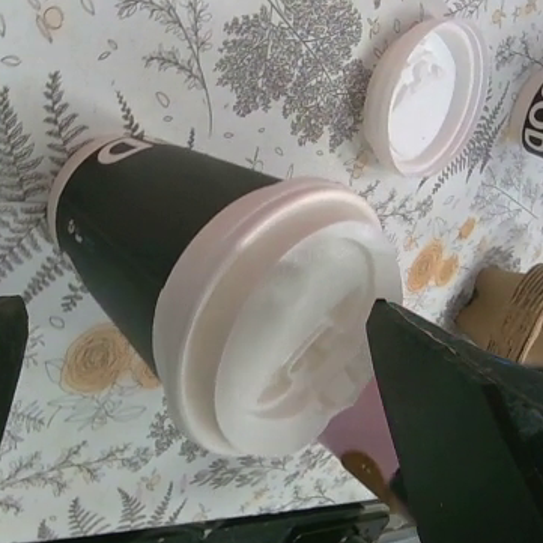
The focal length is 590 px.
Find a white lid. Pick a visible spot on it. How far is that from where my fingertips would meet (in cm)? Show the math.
Where the fingertips would meet: pixel (197, 314), depth ≈ 14.9 cm
White lid: pixel (430, 78), depth ≈ 34.4 cm
Forward = object depth − fingertip depth = 34.4 − 14.9 = 19.5 cm
Right of the fingertips ≈ 13.5 cm
Down from the fingertips ≈ -11.4 cm
Distance = √(forward² + right² + down²) = √(19.5² + 13.5² + (-11.4)²) = 26.3 cm
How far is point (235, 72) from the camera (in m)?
0.268
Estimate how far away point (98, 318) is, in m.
0.279
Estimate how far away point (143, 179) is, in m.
0.198
